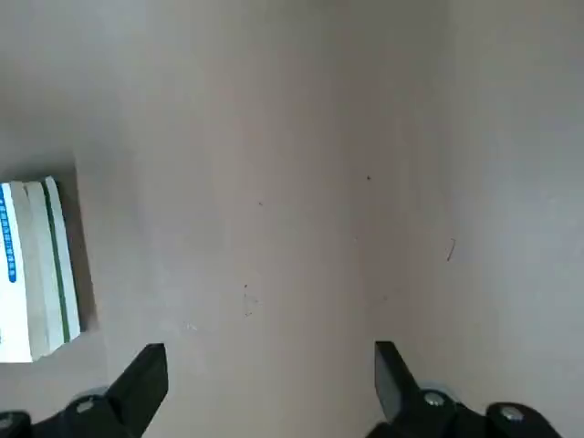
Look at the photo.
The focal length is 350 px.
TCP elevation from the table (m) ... 0.179
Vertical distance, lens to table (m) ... 0.326
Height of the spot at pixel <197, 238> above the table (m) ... 0.000
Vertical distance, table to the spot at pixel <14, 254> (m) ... 0.048
